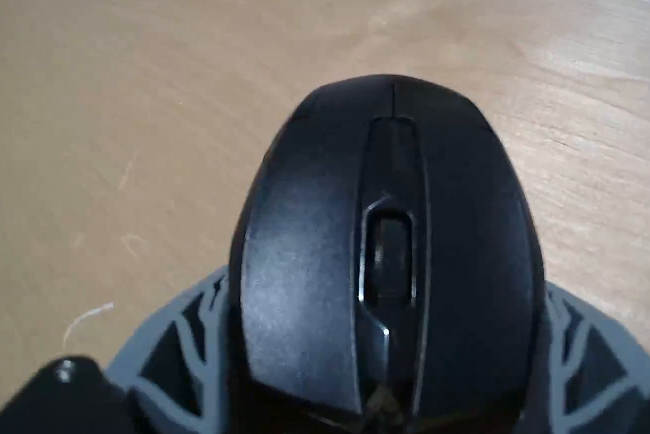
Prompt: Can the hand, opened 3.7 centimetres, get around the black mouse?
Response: No.

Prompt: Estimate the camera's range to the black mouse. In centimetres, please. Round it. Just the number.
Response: 8

